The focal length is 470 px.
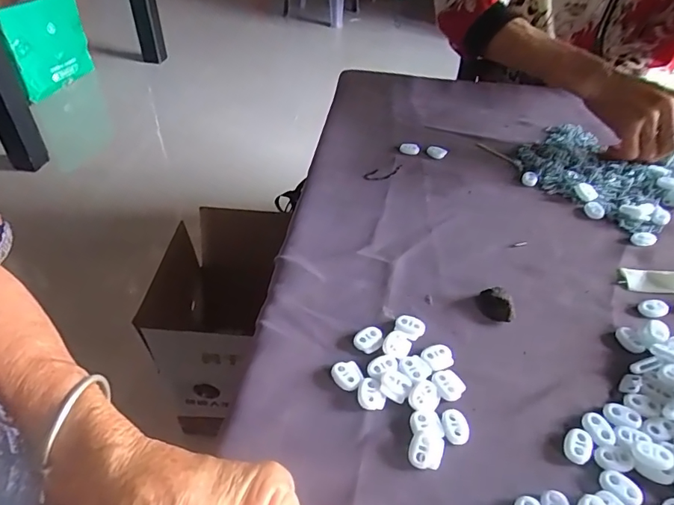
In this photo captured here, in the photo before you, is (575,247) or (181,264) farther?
(181,264)

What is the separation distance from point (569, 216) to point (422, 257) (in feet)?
0.544

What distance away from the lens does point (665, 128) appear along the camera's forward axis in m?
0.487

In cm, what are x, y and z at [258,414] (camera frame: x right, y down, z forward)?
(-5.1, 10.6, 31.0)

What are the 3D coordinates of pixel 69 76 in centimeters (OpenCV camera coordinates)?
(-100.5, -66.0, 177.9)

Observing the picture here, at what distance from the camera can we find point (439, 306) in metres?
0.383

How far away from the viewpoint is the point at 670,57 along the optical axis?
0.659 meters

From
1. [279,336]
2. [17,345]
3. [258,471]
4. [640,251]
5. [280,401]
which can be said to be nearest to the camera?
[258,471]

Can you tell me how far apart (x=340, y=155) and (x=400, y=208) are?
11.5cm

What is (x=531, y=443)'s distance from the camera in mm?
301

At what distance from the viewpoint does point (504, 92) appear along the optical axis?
67.1 cm

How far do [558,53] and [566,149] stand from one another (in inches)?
4.42

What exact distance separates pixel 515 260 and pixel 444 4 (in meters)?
0.362

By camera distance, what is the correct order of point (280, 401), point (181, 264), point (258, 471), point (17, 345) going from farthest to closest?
point (181, 264), point (280, 401), point (17, 345), point (258, 471)

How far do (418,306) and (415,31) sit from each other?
213.7 centimetres

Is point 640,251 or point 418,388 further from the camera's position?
point 640,251

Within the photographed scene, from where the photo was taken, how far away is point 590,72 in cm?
52.1

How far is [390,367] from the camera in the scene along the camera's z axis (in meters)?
0.333

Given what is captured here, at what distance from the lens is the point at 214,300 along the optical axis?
81.5 centimetres

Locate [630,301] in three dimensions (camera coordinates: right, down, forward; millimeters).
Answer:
(240, 40, 388)

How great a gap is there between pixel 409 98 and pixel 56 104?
67.77 inches

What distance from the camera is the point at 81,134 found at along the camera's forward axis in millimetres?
1909

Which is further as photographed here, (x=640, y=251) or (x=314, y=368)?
(x=640, y=251)
